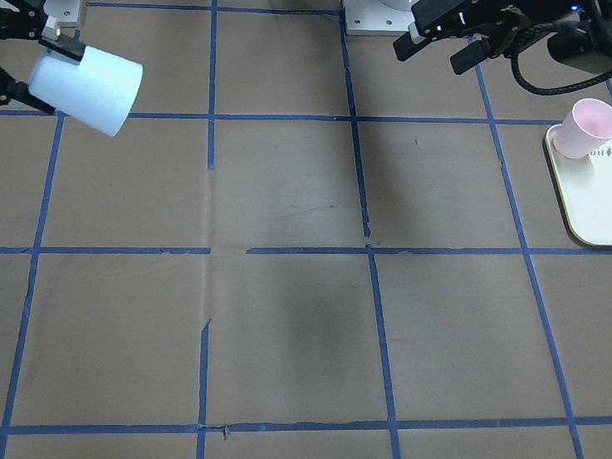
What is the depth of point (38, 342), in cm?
77.5
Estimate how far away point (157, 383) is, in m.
0.757
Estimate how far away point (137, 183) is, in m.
0.904
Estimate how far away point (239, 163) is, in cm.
93.0
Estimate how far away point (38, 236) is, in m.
0.855
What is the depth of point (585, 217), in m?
0.904
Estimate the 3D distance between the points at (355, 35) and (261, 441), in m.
0.706
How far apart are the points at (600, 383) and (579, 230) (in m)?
0.226
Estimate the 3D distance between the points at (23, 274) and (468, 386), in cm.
63.3
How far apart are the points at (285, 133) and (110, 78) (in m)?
0.477
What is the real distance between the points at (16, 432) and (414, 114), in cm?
75.7
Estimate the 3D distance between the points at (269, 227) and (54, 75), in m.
0.453
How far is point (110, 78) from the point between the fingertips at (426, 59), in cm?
31.7
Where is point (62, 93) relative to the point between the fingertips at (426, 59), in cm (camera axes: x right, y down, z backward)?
-34.6, 4.6, 8.7
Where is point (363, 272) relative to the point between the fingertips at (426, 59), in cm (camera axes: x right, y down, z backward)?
-1.9, 26.6, -24.6
